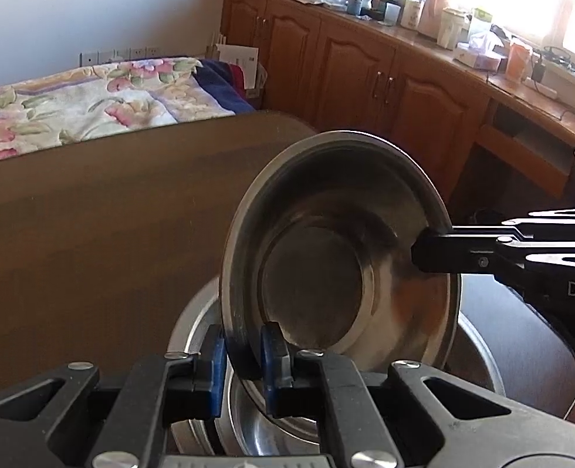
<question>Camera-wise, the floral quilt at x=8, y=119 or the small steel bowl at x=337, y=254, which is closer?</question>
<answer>small steel bowl</answer>
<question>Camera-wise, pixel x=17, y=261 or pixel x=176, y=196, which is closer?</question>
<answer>pixel x=17, y=261</answer>
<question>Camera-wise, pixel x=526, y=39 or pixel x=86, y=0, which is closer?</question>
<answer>pixel x=526, y=39</answer>
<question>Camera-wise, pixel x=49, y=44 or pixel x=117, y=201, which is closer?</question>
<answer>pixel x=117, y=201</answer>
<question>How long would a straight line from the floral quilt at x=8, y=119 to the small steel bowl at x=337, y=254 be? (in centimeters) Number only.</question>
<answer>108.2</answer>
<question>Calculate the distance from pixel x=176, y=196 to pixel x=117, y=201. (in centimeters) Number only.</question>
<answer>5.2</answer>
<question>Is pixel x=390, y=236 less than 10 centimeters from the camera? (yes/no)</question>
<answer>no</answer>
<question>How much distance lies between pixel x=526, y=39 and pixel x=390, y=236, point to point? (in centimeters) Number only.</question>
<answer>167.3</answer>
